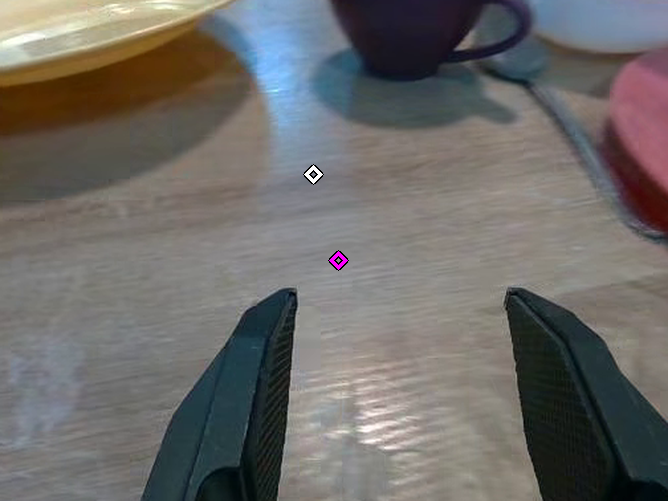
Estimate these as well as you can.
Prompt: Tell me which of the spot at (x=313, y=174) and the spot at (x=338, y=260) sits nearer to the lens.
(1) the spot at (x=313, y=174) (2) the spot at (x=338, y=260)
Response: (2) the spot at (x=338, y=260)

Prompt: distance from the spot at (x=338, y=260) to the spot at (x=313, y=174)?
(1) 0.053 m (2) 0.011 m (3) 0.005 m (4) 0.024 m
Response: (1) 0.053 m

